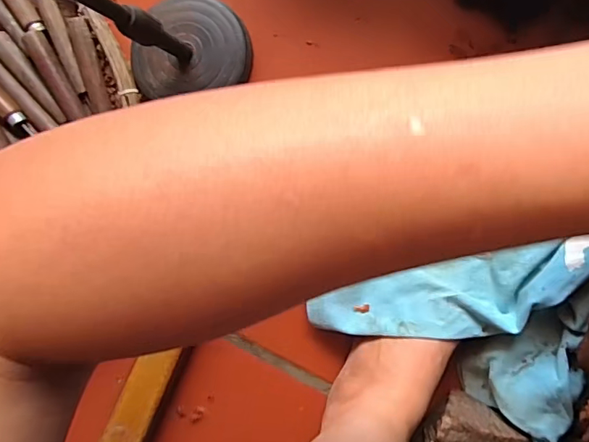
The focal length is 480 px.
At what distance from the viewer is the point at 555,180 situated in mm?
107

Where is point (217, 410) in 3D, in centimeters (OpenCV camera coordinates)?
(-7.1, 17.5, 48.4)

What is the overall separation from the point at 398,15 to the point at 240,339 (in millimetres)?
336

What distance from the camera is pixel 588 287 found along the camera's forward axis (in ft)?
1.186

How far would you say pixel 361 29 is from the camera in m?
0.417

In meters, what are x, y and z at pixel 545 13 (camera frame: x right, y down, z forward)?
(0.215, -0.178, 0.387)

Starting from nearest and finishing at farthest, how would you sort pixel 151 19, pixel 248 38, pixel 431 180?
pixel 431 180 < pixel 151 19 < pixel 248 38

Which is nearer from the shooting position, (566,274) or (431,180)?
(431,180)

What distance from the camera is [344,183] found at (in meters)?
0.112

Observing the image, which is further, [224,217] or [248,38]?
[248,38]

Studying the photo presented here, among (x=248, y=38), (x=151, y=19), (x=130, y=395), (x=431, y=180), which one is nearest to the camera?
(x=431, y=180)

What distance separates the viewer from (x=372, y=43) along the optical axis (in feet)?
1.368

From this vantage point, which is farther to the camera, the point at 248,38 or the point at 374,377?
the point at 248,38

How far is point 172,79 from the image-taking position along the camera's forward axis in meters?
0.429

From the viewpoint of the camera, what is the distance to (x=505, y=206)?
0.110 metres

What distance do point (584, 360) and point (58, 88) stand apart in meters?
0.495

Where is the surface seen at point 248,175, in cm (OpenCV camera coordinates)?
(-1.0, -1.1, 11.3)

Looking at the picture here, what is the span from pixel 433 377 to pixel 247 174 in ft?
1.036

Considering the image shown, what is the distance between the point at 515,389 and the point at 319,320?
0.538 ft

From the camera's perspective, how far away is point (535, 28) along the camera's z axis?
39.7 centimetres

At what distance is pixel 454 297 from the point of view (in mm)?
384

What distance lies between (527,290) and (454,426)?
0.375 feet

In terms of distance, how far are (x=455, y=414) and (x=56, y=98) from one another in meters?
0.436
